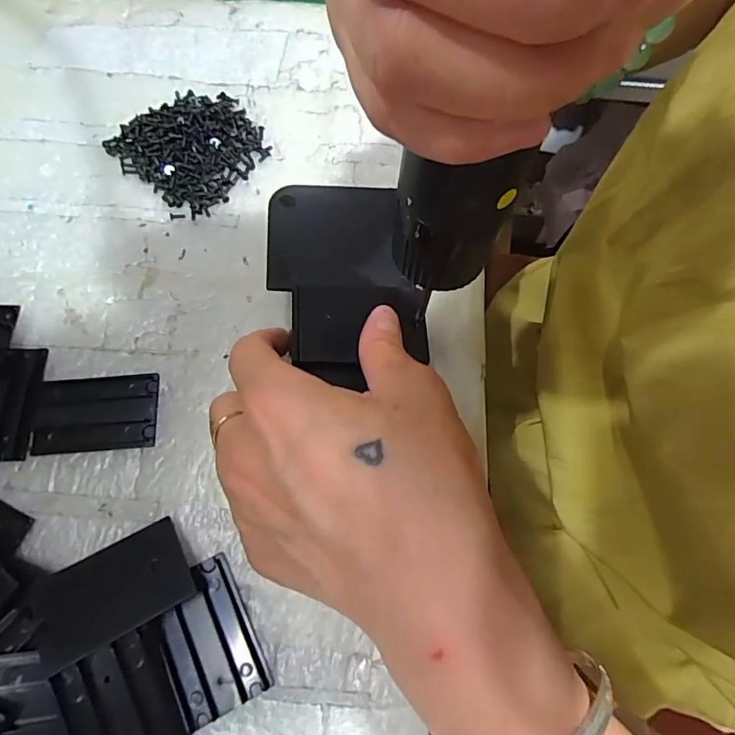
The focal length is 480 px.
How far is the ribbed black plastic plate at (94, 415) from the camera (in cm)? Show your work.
Edges: (33, 419), (156, 410)
Physical span ≈ 5.8 cm
Span in pixels = √((156 − 33)² + (419 − 410)²) = 123 px
Distance = focal length × physical span ÷ span in pixels = 480 × 5.8 ÷ 123 = 22.6 cm
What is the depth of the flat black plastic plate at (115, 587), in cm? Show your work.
Edges: (36, 636), (184, 553)
Physical span ≈ 6.7 cm
Span in pixels = √((184 − 36)² + (636 − 553)²) = 170 px
Distance = focal length × physical span ÷ span in pixels = 480 × 6.7 ÷ 170 = 18.9 cm
